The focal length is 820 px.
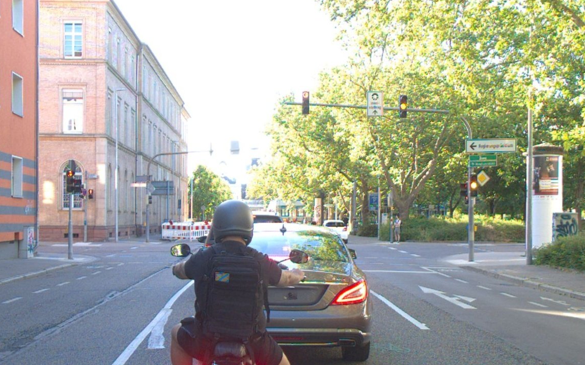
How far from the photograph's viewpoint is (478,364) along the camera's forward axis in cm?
874

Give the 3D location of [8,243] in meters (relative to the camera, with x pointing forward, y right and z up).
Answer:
(27.85, -9.72, -2.00)

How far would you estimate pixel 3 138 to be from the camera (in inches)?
1062

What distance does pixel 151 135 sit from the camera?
220 ft

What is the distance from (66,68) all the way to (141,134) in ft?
42.7

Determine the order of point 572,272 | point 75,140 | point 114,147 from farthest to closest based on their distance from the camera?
point 114,147
point 75,140
point 572,272

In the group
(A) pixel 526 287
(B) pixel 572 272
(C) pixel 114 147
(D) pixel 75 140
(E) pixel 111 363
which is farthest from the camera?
(C) pixel 114 147

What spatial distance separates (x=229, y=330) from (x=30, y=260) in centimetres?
2509

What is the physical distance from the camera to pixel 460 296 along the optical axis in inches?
657

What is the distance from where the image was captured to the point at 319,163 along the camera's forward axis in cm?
7313

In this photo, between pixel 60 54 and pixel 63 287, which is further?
pixel 60 54

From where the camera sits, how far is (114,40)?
168 feet

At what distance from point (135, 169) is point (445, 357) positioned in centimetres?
5228

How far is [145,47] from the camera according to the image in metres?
60.7

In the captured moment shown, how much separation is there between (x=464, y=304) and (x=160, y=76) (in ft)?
194

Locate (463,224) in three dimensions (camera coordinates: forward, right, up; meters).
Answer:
(52.73, 10.88, -2.58)

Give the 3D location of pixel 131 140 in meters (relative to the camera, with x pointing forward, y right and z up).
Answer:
(57.85, -11.37, 2.86)

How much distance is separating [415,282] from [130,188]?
1563 inches

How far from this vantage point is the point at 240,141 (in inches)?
2054

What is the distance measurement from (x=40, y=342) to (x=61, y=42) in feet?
133

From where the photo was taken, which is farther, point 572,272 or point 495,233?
point 495,233

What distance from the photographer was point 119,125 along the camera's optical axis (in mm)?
53619

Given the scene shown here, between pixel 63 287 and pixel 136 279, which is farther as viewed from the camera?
pixel 136 279
